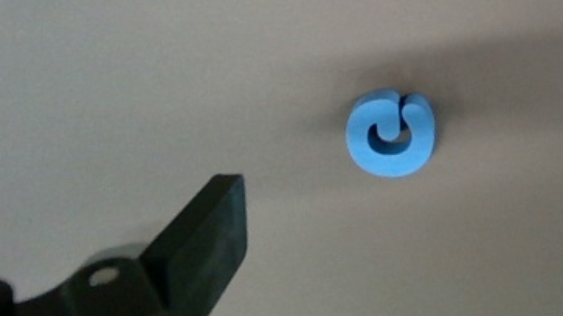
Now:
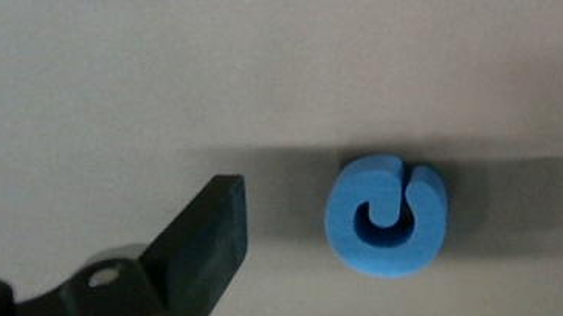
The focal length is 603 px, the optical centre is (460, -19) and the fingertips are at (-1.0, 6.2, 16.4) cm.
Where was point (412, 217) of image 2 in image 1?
[409, 131]
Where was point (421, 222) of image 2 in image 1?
[416, 134]
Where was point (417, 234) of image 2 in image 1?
[415, 143]
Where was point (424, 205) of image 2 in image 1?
[417, 121]
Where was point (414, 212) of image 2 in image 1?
[411, 127]
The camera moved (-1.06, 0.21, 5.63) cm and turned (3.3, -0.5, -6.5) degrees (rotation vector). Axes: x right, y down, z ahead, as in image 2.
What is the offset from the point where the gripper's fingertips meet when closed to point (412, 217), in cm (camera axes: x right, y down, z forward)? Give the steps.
In image 1: (409, 131)
Lens distortion: small
With the camera's turn undone = (409, 131) rotated by (-3.3, 0.5, 6.5) degrees = (395, 162)
Shift in y = 162 − 217 = -55 px
Pixels from centre = 162 − (-19) = 181 px
Depth = (focal length × move down − pixels from centre × move ahead) ÷ shift = (603 × 0.21 − 181 × 5.63) ÷ (-55) = (126.63 − 1019.03) ÷ (-55) = -892.4 ÷ (-55) = 16.2 cm
Right of the camera = (x − centre x) × depth ÷ focal length = (412 − 460) × 16.2 ÷ 603 = -1.3 cm
Down from the camera = (y − centre y) × depth ÷ focal length = (217 − (-19)) × 16.2 ÷ 603 = 6.3 cm
Offset = (right, down, depth) − fingertips = (-1.3, 6.3, 16.2) − (-1.0, 6.2, 16.4) = (-0.3, 0.1, -0.2) cm
Would closing now pinch that exact spot? yes
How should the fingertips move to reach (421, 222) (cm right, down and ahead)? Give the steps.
In image 1: (416, 134)
Lens distortion: small
With the camera's turn undone = (416, 134) rotated by (-3.3, 0.5, 6.5) degrees = (401, 166)
Shift in y = 166 − 222 = -56 px
Pixels from centre = 166 − (-19) = 185 px
Depth = (focal length × move down − pixels from centre × move ahead) ÷ shift = (603 × 0.21 − 185 × 5.63) ÷ (-56) = (126.63 − 1041.55) ÷ (-56) = -914.92 ÷ (-56) = 16.3 cm
Right of the camera = (x − centre x) × depth ÷ focal length = (421 − 460) × 16.3 ÷ 603 = -1.1 cm
Down from the camera = (y − centre y) × depth ÷ focal length = (222 − (-19)) × 16.3 ÷ 603 = 6.5 cm
Offset = (right, down, depth) − fingertips = (-1.1, 6.5, 16.3) − (-1.0, 6.2, 16.4) = (-0.1, 0.3, -0.1) cm
Would closing now pinch that exact spot? yes
